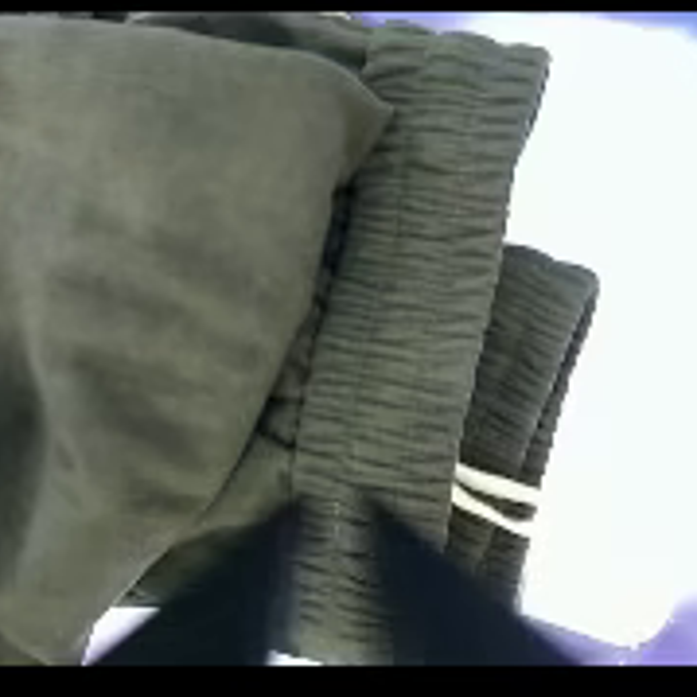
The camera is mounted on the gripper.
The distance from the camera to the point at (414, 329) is 272 millimetres.
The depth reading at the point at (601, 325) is 317 millimetres.
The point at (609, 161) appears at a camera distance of 309 millimetres.
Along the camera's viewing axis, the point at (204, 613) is 115 millimetres out.
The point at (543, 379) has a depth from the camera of 294 millimetres.
